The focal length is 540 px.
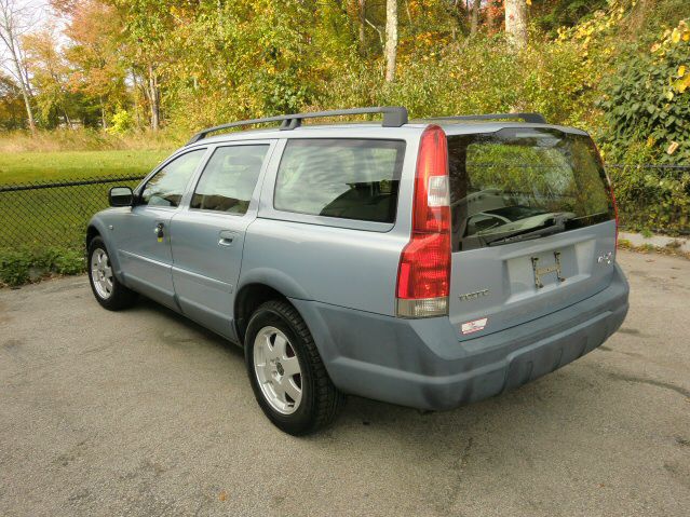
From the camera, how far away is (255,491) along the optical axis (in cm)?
257

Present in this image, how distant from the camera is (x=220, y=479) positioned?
8.74 ft

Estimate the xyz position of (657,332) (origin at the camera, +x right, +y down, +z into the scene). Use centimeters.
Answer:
(252, 60, 438)

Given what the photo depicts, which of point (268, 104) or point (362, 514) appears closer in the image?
point (362, 514)

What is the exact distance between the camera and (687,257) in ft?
22.5

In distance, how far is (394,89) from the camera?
35.4 ft

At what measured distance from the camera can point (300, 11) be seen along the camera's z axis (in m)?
12.4

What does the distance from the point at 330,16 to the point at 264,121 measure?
89.9 ft

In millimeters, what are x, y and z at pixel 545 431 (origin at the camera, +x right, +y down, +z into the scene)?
(1116, 960, 3014)

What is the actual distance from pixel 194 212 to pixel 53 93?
184 feet

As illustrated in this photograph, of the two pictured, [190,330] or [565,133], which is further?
[190,330]

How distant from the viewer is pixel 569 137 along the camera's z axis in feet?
10.00

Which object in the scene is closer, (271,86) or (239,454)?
(239,454)

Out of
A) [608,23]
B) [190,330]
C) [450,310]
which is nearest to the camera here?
[450,310]

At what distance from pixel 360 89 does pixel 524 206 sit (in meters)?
8.99

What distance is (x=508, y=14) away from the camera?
12.4 metres

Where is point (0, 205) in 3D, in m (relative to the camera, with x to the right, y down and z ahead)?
(-7.60, -1.17, 11.98)

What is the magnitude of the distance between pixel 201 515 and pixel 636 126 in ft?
25.2

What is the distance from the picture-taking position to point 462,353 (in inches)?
92.3

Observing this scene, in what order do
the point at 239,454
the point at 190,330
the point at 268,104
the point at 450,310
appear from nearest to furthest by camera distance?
the point at 450,310 → the point at 239,454 → the point at 190,330 → the point at 268,104

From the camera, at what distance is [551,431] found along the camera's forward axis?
3.01 meters

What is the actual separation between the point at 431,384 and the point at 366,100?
968 cm

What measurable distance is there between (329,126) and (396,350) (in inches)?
52.8
